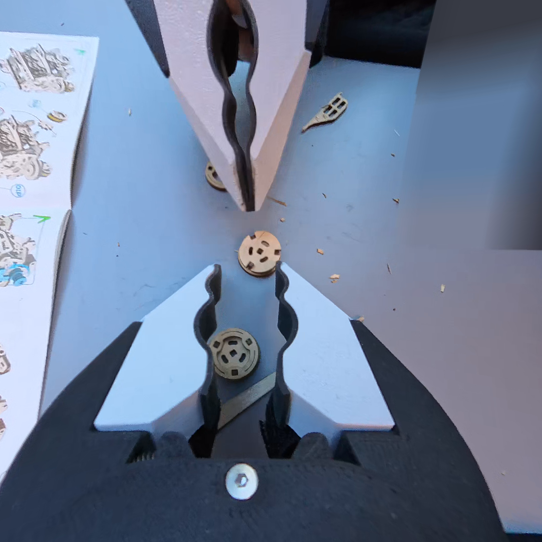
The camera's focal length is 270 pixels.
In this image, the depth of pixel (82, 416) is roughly 5.9 cm.
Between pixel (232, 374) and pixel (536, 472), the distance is 16.7 cm.
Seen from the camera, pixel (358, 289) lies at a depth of 17.1 cm.
